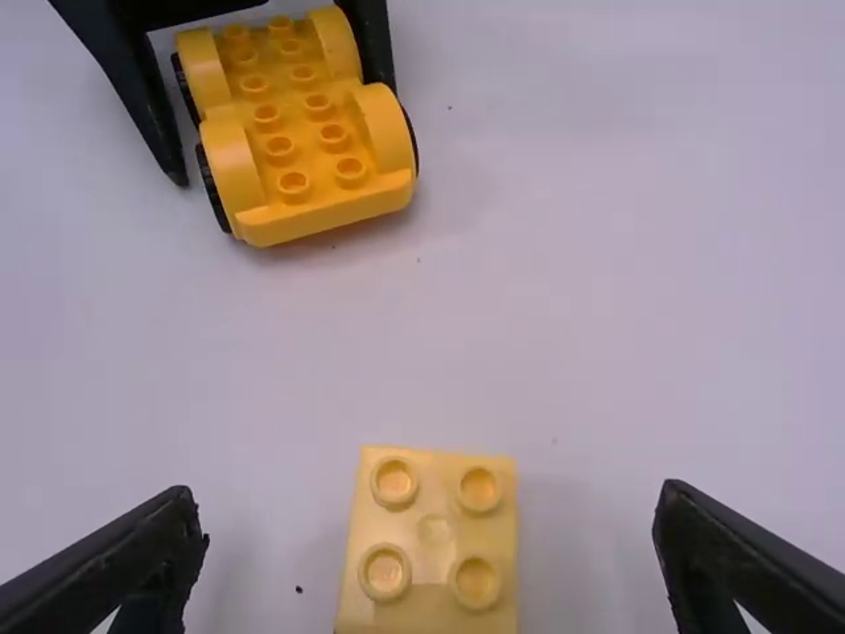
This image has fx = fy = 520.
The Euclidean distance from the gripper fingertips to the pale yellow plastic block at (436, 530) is 0.5 cm.
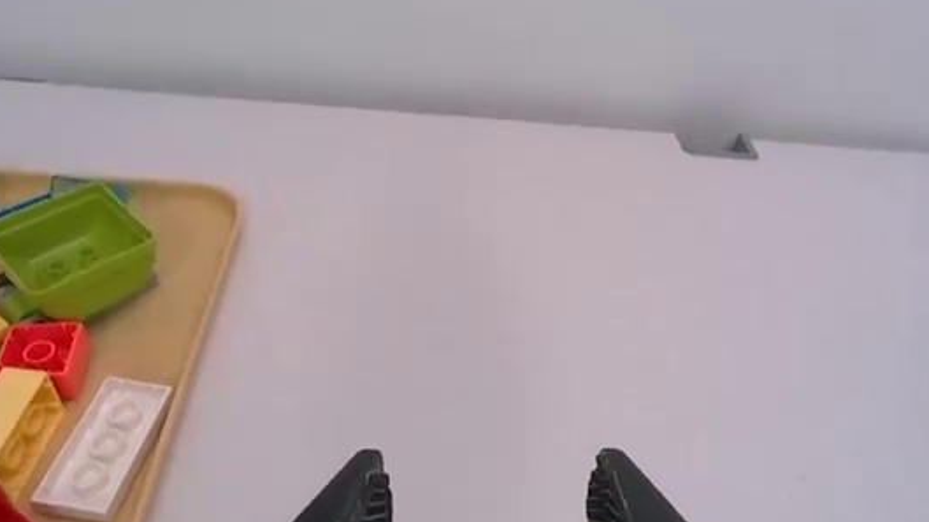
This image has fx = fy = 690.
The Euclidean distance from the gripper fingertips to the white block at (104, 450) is 27.9 cm.
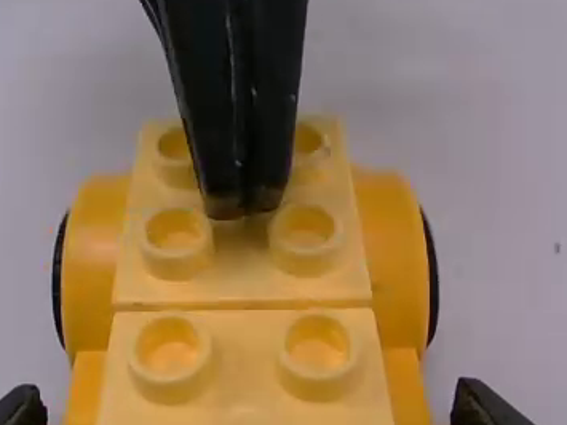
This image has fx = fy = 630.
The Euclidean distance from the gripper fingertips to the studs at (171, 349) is 2.7 cm.
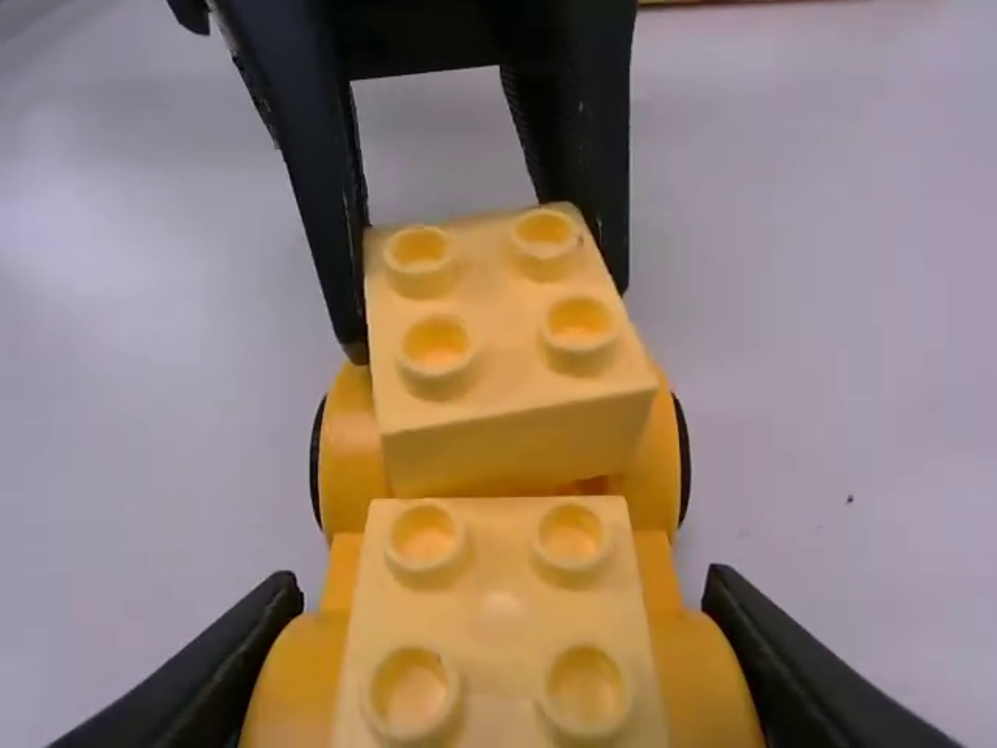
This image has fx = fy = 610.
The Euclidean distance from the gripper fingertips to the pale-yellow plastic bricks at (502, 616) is 2.9 cm.
